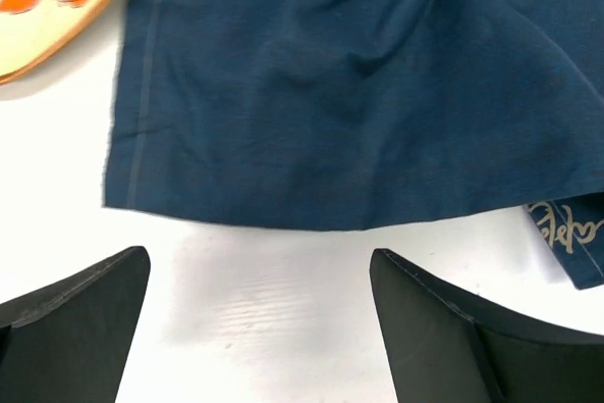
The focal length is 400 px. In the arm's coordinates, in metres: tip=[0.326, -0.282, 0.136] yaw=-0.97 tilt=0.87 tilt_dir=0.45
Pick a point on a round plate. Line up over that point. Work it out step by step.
Round plate: at (23, 20)
Going straight down, the gripper lands at: (237, 231)
Gap right in the image ≈ -0.127 m
Gap up in the image ≈ 0.127 m
Image right, in the arm's axes = (cos(yaw), sin(yaw)) = (cos(-0.97), sin(-0.97)) = (0.565, -0.825)
Image up, in the arm's axes = (-sin(yaw), cos(yaw)) = (0.825, 0.565)
Move = gap right × image right + gap up × image up = -0.127 × (0.565, -0.825) + 0.127 × (0.825, 0.565) = (0.033, 0.177) m
Target = tip + move = (0.326, -0.282) + (0.033, 0.177) = (0.359, -0.105) m
Distance to move = √(0.033² + 0.177²) = 0.180 m
Already lined up (within 0.02 m)? 0.180 ≥ 0.02, so no
